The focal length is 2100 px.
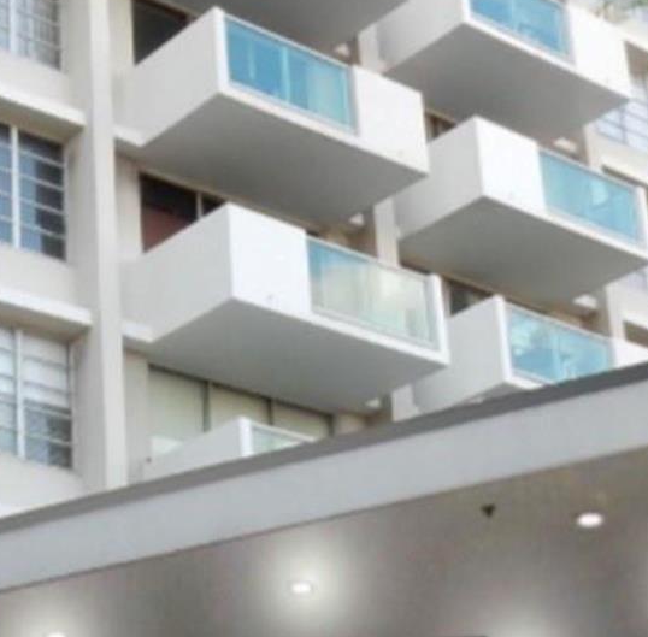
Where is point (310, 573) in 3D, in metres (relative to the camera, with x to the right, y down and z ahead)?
(-0.11, 1.98, 16.23)

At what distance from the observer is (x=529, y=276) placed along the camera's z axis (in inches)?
1390

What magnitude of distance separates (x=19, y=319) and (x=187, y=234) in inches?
103

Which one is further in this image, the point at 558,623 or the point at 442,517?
the point at 558,623

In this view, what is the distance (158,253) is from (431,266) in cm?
653

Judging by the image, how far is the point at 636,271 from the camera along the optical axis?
121 feet

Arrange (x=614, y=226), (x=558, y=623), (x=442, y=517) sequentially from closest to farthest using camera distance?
(x=442, y=517), (x=558, y=623), (x=614, y=226)

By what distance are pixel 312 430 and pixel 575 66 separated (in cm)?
817

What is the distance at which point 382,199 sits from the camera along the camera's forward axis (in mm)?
32636

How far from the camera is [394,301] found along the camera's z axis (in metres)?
30.7

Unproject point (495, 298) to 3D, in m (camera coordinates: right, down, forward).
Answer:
(2.68, -0.32, 32.92)

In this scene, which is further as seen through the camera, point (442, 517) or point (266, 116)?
point (266, 116)

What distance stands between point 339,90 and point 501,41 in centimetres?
428

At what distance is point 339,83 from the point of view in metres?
31.4

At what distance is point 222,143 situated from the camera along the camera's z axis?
30711mm

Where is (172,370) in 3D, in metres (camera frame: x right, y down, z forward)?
(-2.18, 0.75, 30.18)

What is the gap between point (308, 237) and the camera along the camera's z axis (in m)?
30.0

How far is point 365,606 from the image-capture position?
56.7ft

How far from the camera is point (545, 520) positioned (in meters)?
15.6

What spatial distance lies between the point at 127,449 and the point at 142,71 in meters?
5.85

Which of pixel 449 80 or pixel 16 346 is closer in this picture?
pixel 16 346

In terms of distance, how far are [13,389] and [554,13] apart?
492 inches

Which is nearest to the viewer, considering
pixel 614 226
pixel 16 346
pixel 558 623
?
pixel 558 623
